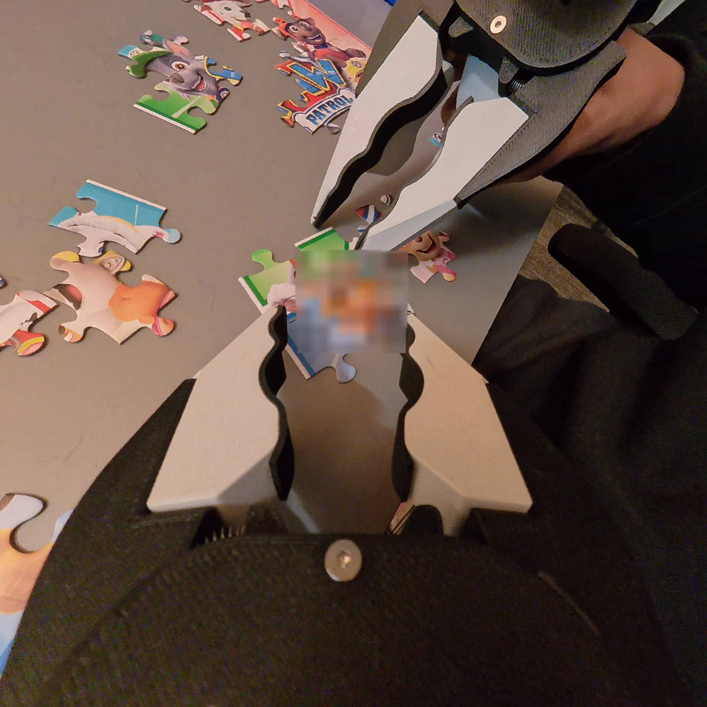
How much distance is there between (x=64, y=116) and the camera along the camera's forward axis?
16.5 cm

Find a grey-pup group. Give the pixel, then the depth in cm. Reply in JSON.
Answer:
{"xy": [181, 79], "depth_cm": 20.2}

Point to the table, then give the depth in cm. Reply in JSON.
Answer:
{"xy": [217, 173], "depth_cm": 18.3}

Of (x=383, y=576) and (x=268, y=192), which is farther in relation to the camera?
(x=268, y=192)

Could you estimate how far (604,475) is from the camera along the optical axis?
15.2 cm

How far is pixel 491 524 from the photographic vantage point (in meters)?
0.060

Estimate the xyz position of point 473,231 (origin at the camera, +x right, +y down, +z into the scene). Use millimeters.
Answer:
(90, -93, 236)

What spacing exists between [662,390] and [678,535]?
7.3 centimetres

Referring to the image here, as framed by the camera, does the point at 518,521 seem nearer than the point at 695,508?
Yes

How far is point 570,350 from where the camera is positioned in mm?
221

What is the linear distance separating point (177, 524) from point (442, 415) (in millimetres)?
62

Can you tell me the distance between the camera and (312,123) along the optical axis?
226 mm

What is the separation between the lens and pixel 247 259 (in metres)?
0.168

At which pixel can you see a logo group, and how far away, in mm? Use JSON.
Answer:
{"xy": [319, 87], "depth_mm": 246}

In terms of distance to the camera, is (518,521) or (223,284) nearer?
(518,521)

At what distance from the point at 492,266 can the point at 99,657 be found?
250 millimetres

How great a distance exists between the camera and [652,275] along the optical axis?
1.134 ft

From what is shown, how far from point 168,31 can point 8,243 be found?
0.664 feet

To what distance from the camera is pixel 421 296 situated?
0.196 meters

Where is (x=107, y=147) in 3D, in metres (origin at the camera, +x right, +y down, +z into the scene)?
(-0.135, -0.113, 0.167)
